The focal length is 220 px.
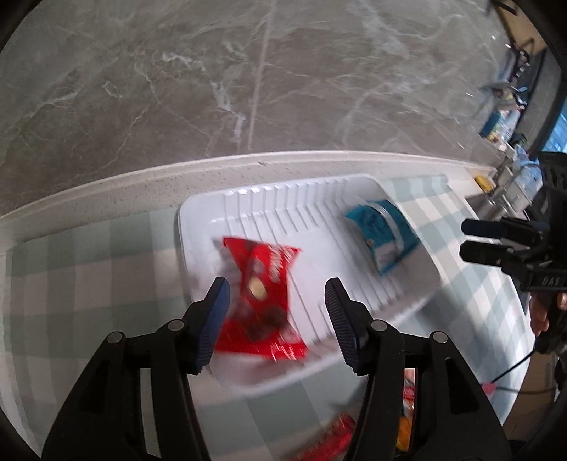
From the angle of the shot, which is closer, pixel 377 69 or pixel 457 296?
pixel 377 69

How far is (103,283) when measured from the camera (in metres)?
0.173

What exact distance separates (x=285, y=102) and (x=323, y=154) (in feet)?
0.314

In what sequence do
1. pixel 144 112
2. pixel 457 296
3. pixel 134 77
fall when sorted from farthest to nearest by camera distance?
pixel 457 296, pixel 144 112, pixel 134 77

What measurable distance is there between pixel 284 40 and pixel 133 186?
20.4cm

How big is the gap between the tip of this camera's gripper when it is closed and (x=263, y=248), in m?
0.058

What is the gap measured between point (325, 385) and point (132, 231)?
254 mm

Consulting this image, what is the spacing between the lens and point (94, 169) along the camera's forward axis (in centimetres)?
16.5

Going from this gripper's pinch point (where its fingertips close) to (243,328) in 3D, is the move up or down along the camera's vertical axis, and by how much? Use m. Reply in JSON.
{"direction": "down", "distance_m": 0.035}

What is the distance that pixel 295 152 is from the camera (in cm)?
25.9

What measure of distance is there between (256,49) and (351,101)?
0.426ft

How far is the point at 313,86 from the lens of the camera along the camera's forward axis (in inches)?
7.48

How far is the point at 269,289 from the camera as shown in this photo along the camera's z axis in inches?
6.22

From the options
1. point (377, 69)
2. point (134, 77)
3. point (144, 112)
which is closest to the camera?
point (134, 77)

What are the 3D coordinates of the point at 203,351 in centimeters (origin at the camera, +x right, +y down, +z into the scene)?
(-2.8, 4.7, 7.3)

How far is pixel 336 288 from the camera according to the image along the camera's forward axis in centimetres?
10.4

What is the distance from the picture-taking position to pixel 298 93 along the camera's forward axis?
7.59 inches

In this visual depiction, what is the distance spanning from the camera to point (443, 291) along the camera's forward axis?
249 millimetres

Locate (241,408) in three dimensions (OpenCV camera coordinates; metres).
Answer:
(-0.031, 0.151, 0.140)

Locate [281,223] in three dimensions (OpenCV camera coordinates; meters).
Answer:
(0.004, -0.007, 0.262)

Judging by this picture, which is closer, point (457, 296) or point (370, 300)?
point (370, 300)

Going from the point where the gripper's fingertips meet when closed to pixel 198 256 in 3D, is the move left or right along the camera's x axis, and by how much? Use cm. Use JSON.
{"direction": "left", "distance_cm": 7.3}

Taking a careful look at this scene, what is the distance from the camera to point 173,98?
0.501ft

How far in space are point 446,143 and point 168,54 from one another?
20.41 inches

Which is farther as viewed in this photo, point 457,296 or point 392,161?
point 392,161

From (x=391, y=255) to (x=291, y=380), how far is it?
17.3cm

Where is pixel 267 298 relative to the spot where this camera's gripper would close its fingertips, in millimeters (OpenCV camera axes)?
(-7, 14, 23)
